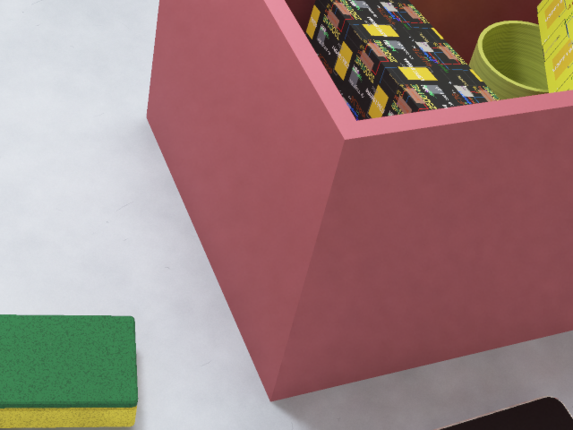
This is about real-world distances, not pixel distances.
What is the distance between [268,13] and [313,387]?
0.236m

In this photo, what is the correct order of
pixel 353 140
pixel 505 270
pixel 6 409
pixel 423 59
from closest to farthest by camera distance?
pixel 353 140 → pixel 6 409 → pixel 505 270 → pixel 423 59

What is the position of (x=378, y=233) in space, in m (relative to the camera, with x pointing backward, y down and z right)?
(-0.611, 0.010, 0.049)

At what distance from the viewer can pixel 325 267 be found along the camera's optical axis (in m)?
0.616

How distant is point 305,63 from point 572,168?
167mm

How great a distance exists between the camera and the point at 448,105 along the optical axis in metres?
0.698

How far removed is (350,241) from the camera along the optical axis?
60.7 cm

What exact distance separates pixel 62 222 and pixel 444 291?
0.862ft

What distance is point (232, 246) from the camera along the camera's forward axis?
72.0 cm

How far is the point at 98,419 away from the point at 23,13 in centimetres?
38.8

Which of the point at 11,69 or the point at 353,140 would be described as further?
the point at 11,69

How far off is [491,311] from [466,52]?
0.275 metres

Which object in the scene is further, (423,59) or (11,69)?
(11,69)

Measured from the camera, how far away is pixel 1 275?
2.400 ft

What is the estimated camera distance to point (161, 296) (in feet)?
2.435

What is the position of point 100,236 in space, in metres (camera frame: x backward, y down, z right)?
(-0.768, 0.014, -0.124)

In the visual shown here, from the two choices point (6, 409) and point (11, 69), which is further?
point (11, 69)

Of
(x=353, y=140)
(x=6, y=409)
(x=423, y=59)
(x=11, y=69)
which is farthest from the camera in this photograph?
(x=11, y=69)

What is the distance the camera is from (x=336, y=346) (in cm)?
68.1

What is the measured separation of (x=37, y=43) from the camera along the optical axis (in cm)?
89.1

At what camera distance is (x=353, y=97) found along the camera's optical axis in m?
0.755

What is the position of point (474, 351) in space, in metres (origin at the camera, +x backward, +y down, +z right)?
(-0.752, 0.089, 0.123)

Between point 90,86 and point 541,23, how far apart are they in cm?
33.5
